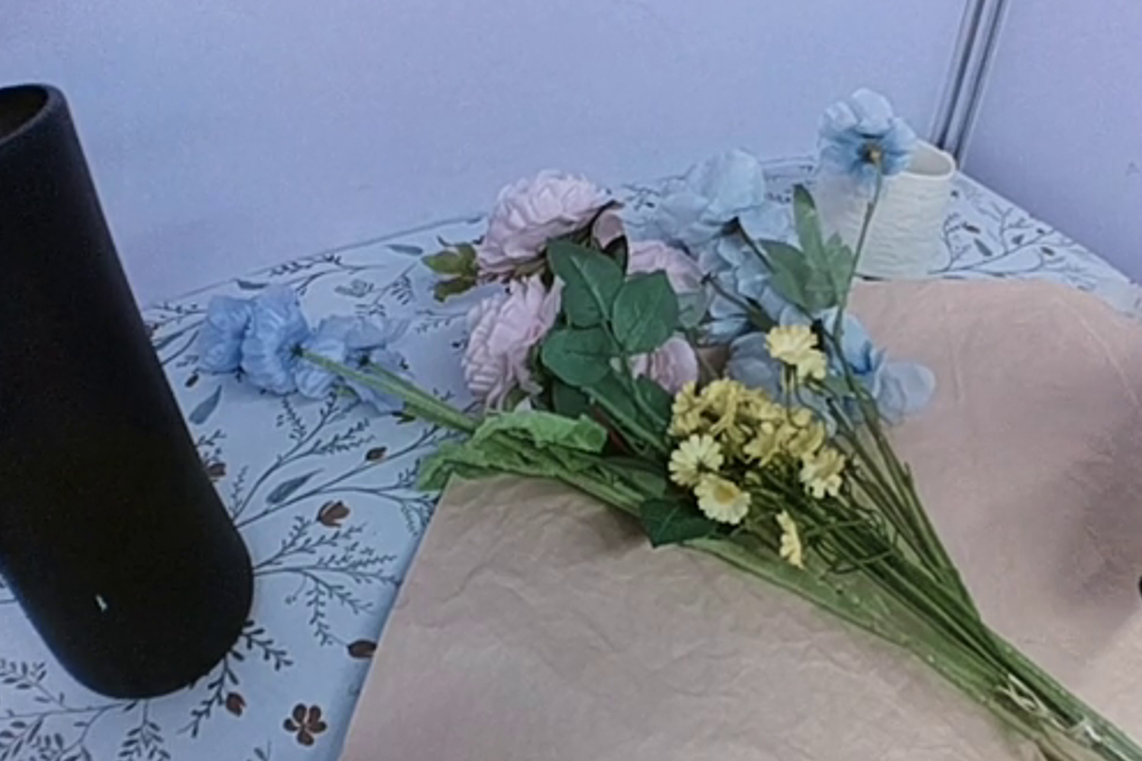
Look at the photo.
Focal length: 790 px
**If we keep only the pixel columns to the right of the pale blue bloom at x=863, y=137's center, is the green leaf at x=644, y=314's center kept?**
no

**Which of the black vase or the green leaf would come nearer the other if slid rightward in the camera's view?**
the black vase

**Sliding a ruler held flat across the picture from its top edge downward, which of the pale blue bloom or the green leaf does the ruler reach first?**
the pale blue bloom

**Does the left side of the frame lie nearer to the pale blue bloom than the right side does?**
no

**Cropping away the upper part of the picture bit by bit, which of the pale blue bloom or the black vase is the last to remain?**
the black vase

**To turn away from the black vase, should the wrist camera pan left or right?**
right

